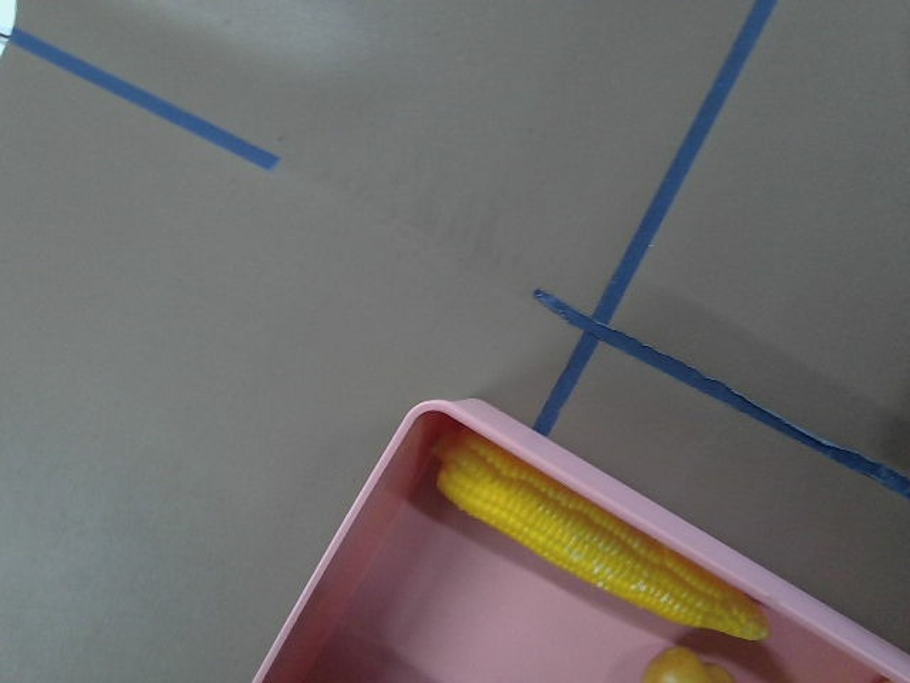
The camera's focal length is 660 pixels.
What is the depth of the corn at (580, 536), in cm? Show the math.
True size ≈ 18.3 cm
Edges: (435, 452), (757, 640)
Size in pixels = √((757 − 435)² + (640 − 452)²) = 373 px
Distance from the camera = focal length × true size ÷ size in pixels = 660 × 18.3 ÷ 373 = 32.4 cm
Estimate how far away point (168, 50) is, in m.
0.390
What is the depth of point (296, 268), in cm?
38.4
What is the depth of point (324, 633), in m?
0.383
